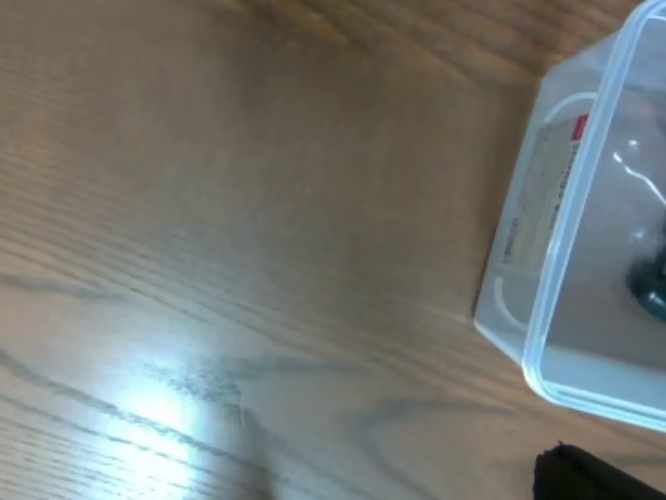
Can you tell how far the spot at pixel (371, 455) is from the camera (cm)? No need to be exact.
It's roughly 37 cm from the lens.
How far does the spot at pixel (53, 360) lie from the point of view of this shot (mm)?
Looks like 338 mm.
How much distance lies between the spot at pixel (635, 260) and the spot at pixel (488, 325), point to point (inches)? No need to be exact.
It comes to 4 in.
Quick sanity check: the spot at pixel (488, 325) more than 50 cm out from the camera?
No.
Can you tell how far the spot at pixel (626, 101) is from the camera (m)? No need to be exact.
The camera is 0.38 m from the spot at pixel (626, 101).
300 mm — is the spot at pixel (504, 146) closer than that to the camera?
No.
